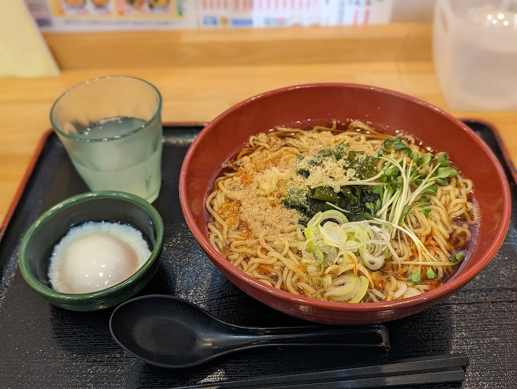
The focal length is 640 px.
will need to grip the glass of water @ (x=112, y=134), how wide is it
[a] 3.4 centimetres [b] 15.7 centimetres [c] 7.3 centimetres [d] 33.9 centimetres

c

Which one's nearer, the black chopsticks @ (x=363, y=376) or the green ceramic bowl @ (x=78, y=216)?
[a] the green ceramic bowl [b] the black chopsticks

b

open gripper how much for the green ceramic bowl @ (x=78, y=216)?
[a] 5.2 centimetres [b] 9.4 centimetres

b

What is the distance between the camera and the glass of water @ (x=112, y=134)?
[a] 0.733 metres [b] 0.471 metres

b

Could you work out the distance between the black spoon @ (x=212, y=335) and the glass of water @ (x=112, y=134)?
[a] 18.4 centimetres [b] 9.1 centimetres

a

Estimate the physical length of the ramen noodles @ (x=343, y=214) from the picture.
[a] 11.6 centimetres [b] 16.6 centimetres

b

